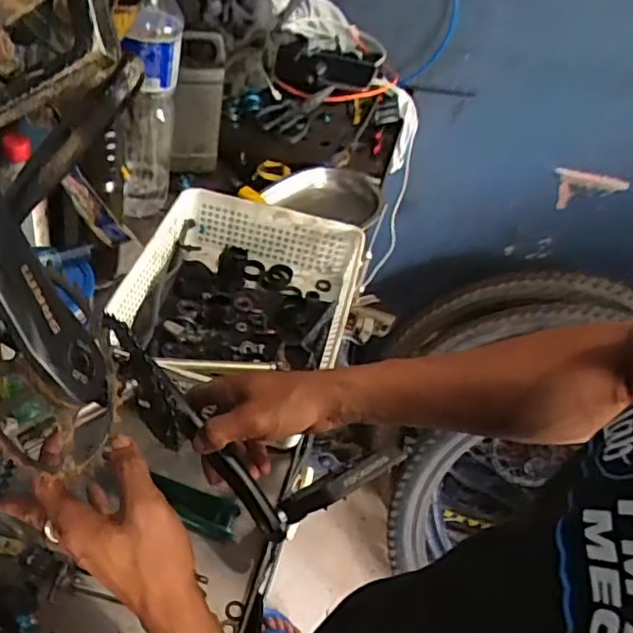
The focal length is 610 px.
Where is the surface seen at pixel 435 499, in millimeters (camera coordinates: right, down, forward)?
(243, 411, 1375)

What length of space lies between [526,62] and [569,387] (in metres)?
0.946

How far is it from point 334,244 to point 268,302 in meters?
0.116

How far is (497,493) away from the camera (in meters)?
1.589

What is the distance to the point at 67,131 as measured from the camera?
27.8 centimetres

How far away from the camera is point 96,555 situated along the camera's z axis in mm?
345

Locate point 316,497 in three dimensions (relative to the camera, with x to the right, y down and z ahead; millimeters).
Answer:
(-4, 152, 498)

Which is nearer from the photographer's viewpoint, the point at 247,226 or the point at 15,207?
the point at 15,207

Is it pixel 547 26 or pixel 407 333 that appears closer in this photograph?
pixel 547 26

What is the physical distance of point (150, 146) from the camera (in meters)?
0.887

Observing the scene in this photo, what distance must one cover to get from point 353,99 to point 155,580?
952 mm

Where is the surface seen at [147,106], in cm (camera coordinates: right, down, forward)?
(-22.4, -25.7, 80.1)

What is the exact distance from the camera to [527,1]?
4.090 ft

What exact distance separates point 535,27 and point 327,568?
3.818 feet

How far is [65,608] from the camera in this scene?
0.465 m

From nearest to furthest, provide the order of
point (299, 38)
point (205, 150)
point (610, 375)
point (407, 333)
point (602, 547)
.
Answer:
point (602, 547) → point (610, 375) → point (205, 150) → point (299, 38) → point (407, 333)

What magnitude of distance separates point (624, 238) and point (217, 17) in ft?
2.994

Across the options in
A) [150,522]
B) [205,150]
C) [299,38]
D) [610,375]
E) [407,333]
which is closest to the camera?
[150,522]

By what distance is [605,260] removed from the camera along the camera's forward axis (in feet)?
4.859

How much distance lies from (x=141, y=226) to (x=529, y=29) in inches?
30.66

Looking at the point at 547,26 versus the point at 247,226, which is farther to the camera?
the point at 547,26

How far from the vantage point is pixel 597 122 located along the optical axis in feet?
4.327

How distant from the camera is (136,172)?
0.938 m
